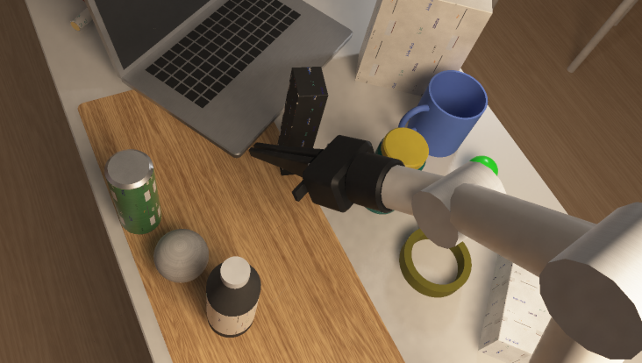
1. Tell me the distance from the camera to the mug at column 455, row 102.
Around 0.882 meters.
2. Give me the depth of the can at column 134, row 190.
Around 0.624 meters.
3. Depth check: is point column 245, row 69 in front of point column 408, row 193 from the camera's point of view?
No.
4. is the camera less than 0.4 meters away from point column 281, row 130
No.
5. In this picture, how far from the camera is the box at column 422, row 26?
Around 0.802 meters.
